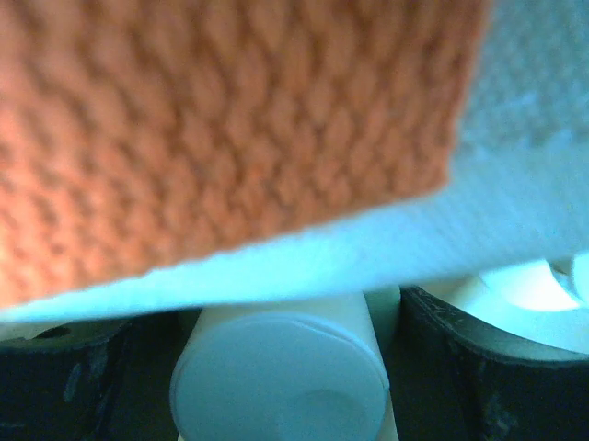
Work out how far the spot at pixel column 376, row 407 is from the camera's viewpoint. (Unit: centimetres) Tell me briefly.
The spot at pixel column 376, row 407 sits about 7.8 cm away.

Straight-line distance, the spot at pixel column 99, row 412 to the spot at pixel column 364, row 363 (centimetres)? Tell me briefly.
5.3 cm or so.

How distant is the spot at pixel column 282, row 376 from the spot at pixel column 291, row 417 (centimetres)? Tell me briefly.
It comes to 1.1 cm.

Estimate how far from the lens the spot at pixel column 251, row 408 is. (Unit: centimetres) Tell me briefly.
The camera is 7.8 cm from the spot at pixel column 251, row 408.

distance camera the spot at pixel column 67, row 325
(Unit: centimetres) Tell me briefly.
Roughly 7.5 cm.

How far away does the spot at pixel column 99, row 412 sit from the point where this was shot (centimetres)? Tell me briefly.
6.9 cm, roughly.

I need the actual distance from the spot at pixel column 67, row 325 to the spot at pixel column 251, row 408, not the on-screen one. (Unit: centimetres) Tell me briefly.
My estimate is 4.3 cm.

